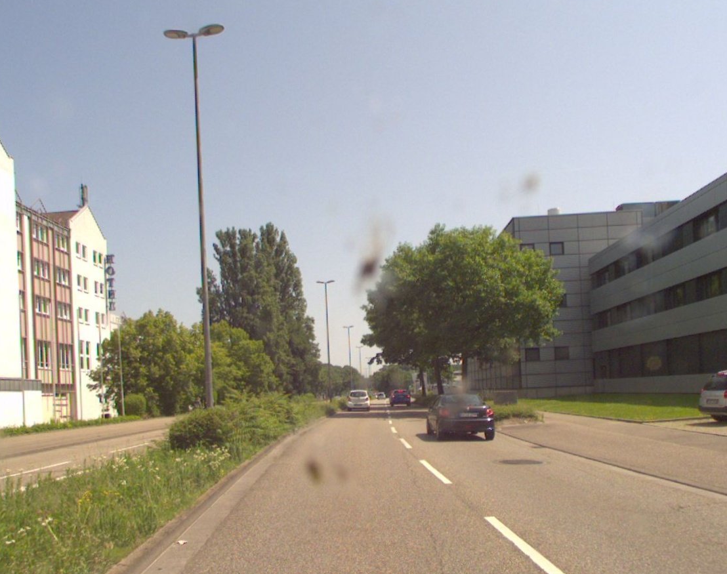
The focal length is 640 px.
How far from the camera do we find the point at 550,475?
10679mm

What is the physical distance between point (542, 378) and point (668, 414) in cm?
3245

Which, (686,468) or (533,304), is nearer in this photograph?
(686,468)

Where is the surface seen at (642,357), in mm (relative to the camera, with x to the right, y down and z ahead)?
(18996, 4999, 44570)

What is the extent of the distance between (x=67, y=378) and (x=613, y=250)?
148 feet

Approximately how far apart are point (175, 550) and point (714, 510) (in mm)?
6277

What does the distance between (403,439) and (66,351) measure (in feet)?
140

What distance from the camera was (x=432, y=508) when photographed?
785 cm

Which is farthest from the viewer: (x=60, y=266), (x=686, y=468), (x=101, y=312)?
(x=101, y=312)

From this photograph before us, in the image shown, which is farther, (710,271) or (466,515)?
(710,271)

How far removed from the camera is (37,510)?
6.16 m

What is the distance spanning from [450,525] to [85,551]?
152 inches

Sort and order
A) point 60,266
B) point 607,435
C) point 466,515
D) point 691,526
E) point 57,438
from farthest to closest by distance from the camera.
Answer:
point 60,266
point 57,438
point 607,435
point 466,515
point 691,526

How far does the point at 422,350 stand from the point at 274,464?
37.2 metres

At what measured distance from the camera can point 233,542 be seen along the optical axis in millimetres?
6191

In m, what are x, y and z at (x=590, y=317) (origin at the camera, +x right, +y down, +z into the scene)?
(18.99, 2.75, 55.02)

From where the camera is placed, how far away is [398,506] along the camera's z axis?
807cm

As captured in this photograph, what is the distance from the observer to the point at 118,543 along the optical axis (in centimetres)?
537

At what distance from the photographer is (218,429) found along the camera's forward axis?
12814 mm

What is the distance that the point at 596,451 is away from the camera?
14.1 m

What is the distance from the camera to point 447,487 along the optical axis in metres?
9.74

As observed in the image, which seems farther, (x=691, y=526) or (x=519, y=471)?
(x=519, y=471)

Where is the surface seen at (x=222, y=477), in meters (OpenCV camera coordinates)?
(-2.33, 3.08, 9.99)
